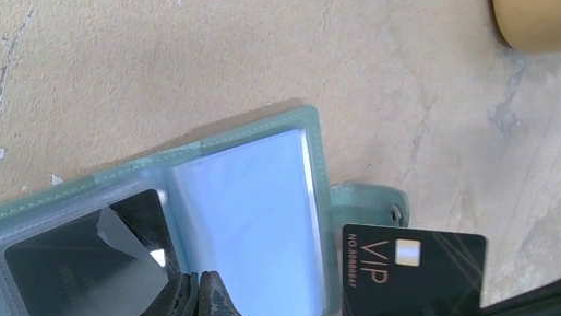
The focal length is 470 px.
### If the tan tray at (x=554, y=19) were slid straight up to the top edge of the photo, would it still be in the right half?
yes

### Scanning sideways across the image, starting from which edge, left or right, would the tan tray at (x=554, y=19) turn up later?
left

